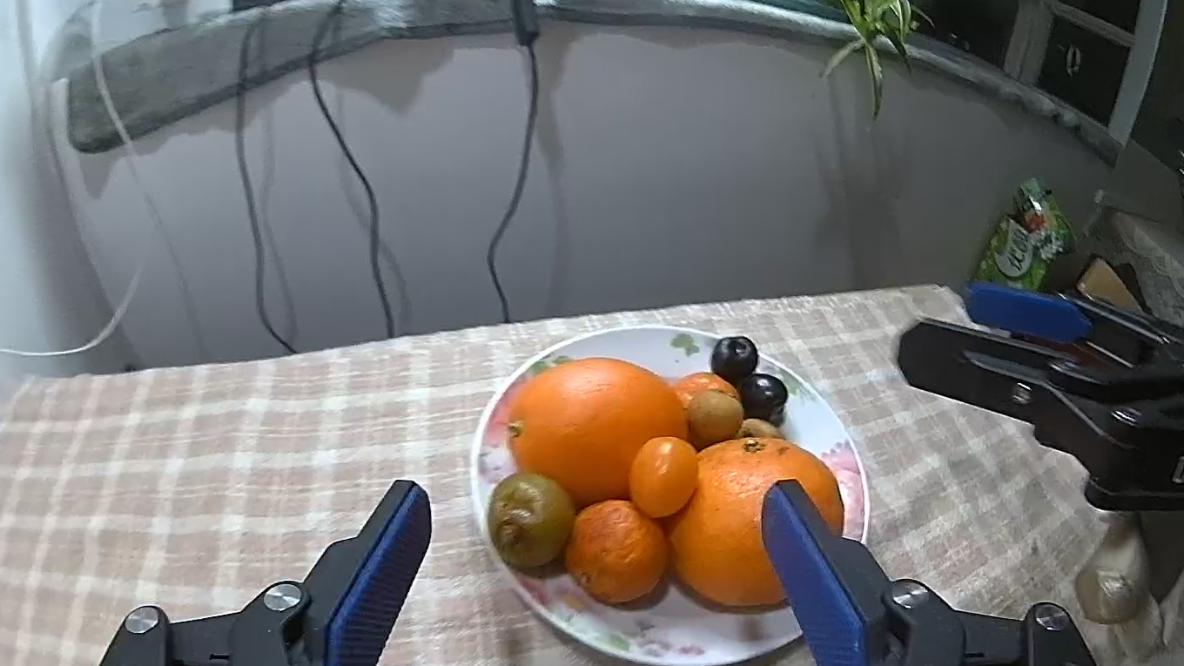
<question>Does the brownish green fruit at pixel (531, 521) measure more than 4 centimeters in width? Yes or no?</question>
<answer>No</answer>
<question>Would you say the little orange tomato-shaped fruit at pixel (662, 477) is wider than 1 centimeter? Yes or no?</question>
<answer>Yes</answer>
<question>The brownish green fruit at pixel (531, 521) won't move. To reach it, does the plate at pixel (651, 647) go up or down in the image?</question>
<answer>up</answer>
<question>Tell me the move, in the camera's own directions (left/right, up/down, forward/back), that brings the big orange at pixel (595, 429) to where the plate at pixel (651, 647) is. In centimeters, please. Count right and up and forward as positive.</question>
<answer>2.0, -7.6, -2.9</answer>
<question>In the frame, which way do you look from the little orange tomato-shaped fruit at pixel (662, 477) to find the plate at pixel (651, 647): down or up?</question>
<answer>down</answer>
